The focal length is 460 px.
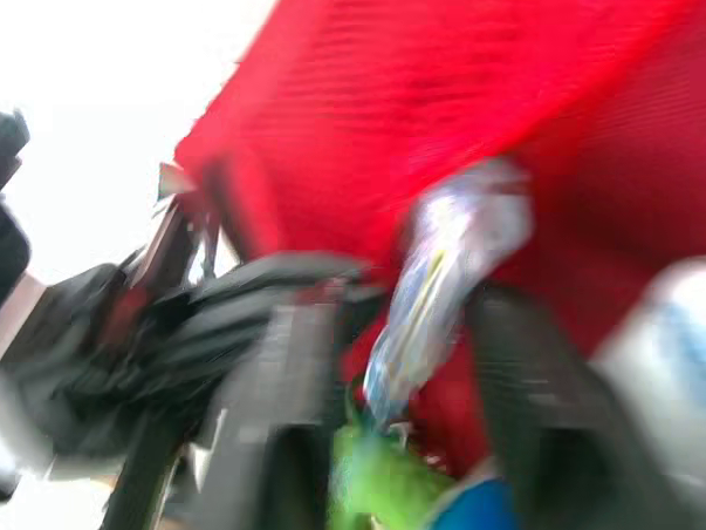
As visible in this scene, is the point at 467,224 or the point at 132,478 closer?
the point at 467,224

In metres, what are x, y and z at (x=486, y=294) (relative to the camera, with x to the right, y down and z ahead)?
(0.024, 0.005, 0.083)

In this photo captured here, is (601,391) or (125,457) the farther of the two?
(125,457)

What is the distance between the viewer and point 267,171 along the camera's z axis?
13.9 cm

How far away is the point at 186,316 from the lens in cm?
12.3

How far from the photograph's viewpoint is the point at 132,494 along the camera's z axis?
117mm

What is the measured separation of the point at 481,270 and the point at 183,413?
0.10 meters

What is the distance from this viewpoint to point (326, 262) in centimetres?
11.2

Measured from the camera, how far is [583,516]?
0.199 ft

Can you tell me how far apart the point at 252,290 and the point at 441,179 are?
55 mm

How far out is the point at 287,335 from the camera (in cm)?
7.2

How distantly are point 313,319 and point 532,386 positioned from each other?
0.04 metres

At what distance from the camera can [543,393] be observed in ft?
0.21

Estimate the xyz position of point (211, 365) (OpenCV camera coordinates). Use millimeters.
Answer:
(-36, 26, 117)

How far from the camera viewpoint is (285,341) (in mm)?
71
